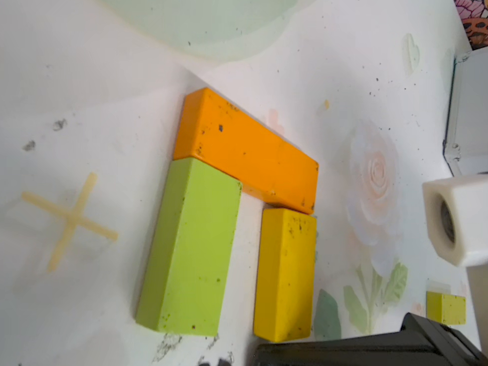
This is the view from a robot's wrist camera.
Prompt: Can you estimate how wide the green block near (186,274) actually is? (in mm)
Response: ~32 mm

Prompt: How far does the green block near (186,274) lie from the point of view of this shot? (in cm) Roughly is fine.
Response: ~12 cm

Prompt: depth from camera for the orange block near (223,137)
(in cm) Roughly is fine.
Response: ~14 cm

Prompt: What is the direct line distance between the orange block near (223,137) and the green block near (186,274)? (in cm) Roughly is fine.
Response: ~5 cm

